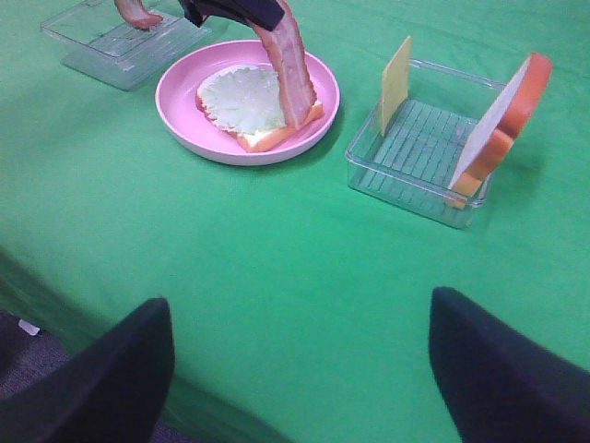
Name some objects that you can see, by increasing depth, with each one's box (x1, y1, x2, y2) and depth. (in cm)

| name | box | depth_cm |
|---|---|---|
| bread slice | [449, 53, 552, 196] | 38.8 |
| bread slice | [195, 64, 324, 152] | 48.1 |
| clear plastic tray | [346, 59, 504, 228] | 49.1 |
| white lettuce slice | [198, 65, 286, 134] | 51.2 |
| yellow cheese slice | [381, 36, 412, 136] | 51.6 |
| pink plate | [156, 40, 340, 165] | 54.1 |
| clear plastic tray | [41, 0, 228, 90] | 63.1 |

